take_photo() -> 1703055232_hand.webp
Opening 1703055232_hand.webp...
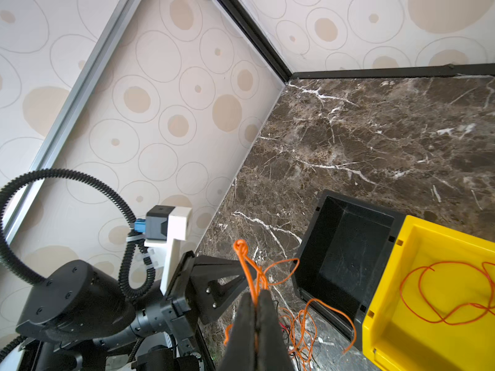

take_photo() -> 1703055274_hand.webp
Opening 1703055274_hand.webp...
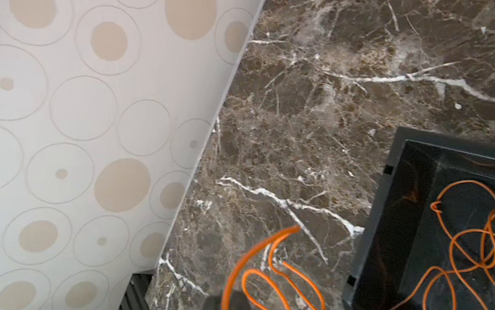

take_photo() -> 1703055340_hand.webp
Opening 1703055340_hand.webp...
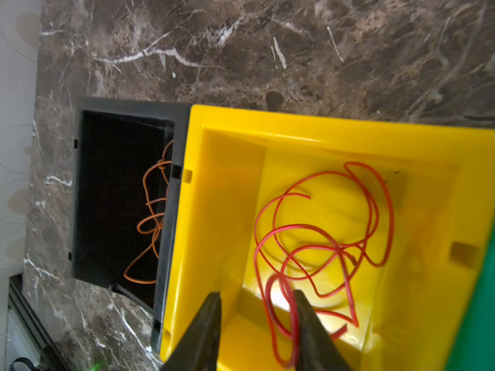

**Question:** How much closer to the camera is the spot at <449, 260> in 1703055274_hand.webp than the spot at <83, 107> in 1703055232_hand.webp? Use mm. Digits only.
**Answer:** 162

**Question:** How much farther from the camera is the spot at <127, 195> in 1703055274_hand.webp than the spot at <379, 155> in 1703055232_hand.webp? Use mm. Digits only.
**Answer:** 235

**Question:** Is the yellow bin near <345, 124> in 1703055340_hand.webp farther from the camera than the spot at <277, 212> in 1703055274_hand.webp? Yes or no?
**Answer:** no

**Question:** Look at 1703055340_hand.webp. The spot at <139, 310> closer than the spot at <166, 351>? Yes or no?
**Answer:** no

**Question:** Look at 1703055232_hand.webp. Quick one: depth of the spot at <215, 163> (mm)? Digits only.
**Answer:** 696

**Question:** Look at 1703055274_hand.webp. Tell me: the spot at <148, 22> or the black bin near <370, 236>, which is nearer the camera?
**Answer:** black bin near <370, 236>

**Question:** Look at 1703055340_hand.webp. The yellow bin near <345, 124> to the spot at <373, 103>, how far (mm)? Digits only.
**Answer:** 83

